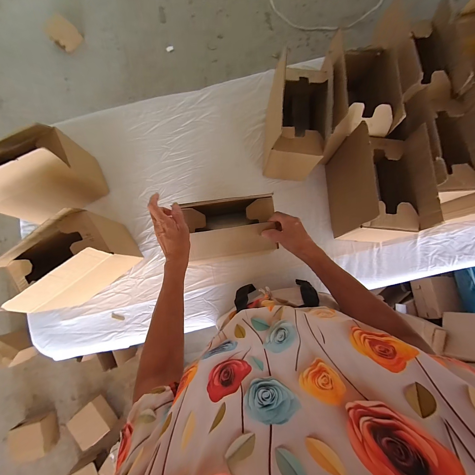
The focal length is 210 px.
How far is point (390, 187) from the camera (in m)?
0.48
